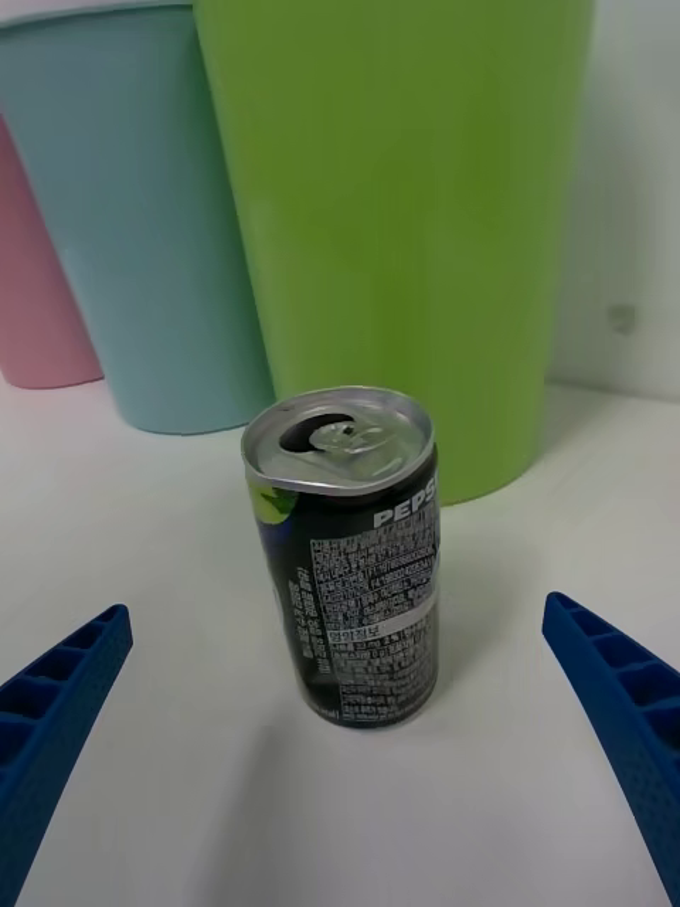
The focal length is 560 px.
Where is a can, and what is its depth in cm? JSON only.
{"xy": [346, 508], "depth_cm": 13.2}
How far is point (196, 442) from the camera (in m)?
0.367
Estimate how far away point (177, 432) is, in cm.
37.5
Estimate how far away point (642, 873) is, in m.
0.145
